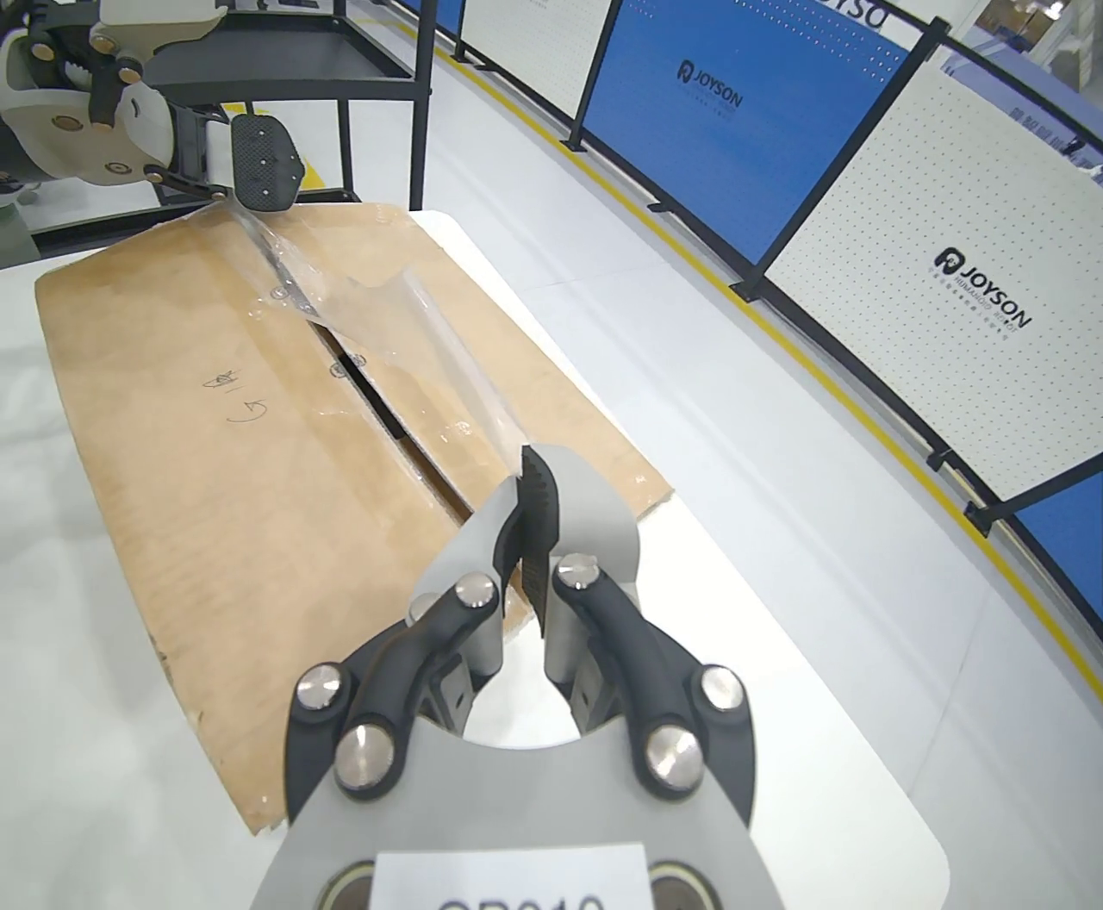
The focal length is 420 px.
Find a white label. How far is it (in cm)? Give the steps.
Location: (572, 876)
Edges: (374, 876), (648, 876)
Span in the image = 648 - 374 = 274 px
Physical span ≈ 3.1 cm
Depth = focal length · physical span / span in the image = 420 · 3.1 / 274 = 4.8 cm
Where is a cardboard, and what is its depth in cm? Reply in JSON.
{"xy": [273, 529], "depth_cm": 16.7}
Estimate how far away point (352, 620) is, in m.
0.156
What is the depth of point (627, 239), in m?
2.145
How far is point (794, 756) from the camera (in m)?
0.333
